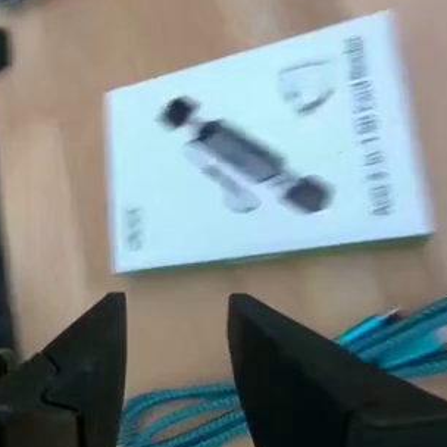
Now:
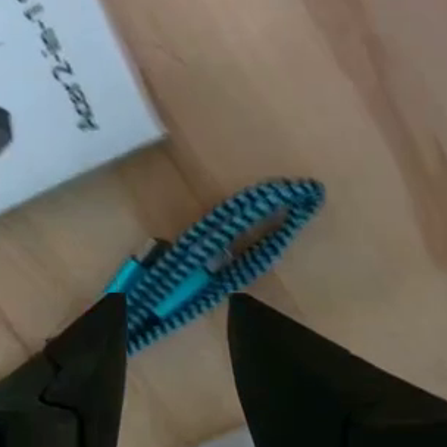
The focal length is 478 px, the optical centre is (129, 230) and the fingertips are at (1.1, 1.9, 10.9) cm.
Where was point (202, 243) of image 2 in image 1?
[431, 321]
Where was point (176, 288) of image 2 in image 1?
[395, 349]
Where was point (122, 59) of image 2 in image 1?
[419, 180]
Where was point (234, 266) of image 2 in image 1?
out of view
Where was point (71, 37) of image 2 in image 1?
[392, 158]
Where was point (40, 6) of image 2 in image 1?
[377, 138]
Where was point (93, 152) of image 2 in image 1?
[373, 231]
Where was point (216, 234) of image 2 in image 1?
[444, 317]
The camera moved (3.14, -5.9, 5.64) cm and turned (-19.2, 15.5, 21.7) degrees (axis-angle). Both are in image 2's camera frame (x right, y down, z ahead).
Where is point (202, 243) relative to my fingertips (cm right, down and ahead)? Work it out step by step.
Same point in image 1: (431, 321)
Lens distortion: small
Corrected for the turn = (431, 321) rotated by (19.2, -15.5, -21.7) degrees = (262, 76)
Shift in y = 76 - 243 = -167 px
Pixels from centre = 76 - 230 = -154 px
Depth = (focal length * move down - pixels from centre * move ahead) / shift = (478 * (-5.9) - (-154) * 5.64) / (-167) = (-2820.2 - (-868.56)) / (-167) = -1951.64 / (-167) = 11.7 cm
Right of the camera = (x - centre x) * depth / focal length = (202 - 129) * 11.7 / 478 = 1.8 cm
Down from the camera = (y - centre y) * depth / focal length = (243 - 230) * 11.7 / 478 = 0.3 cm
From the fingertips = (right, down, depth) - fingertips = (1.8, 0.3, 11.7) - (1.1, 1.9, 10.9) = (0.7, -1.6, 0.8) cm
Is that point where the fingertips would close? maybe
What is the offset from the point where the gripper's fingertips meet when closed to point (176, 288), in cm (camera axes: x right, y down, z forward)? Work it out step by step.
Same point in image 1: (395, 349)
Lens distortion: small
Corrected for the turn = (395, 349) rotated by (19.2, -15.5, -21.7) degrees = (240, 112)
Shift in y = 112 - 288 = -176 px
Pixels from centre = 112 - 230 = -118 px
Depth = (focal length * move down - pixels from centre * move ahead) / shift = (478 * (-5.9) - (-118) * 5.64) / (-176) = (-2820.2 - (-665.52)) / (-176) = -2154.68 / (-176) = 12.2 cm
Right of the camera = (x - centre x) * depth / focal length = (176 - 129) * 12.2 / 478 = 1.2 cm
Down from the camera = (y - centre y) * depth / focal length = (288 - 230) * 12.2 / 478 = 1.5 cm
From the fingertips = (right, down, depth) - fingertips = (1.2, 1.5, 12.2) - (1.1, 1.9, 10.9) = (0.1, -0.4, 1.3) cm
Is that point where the fingertips would close? maybe
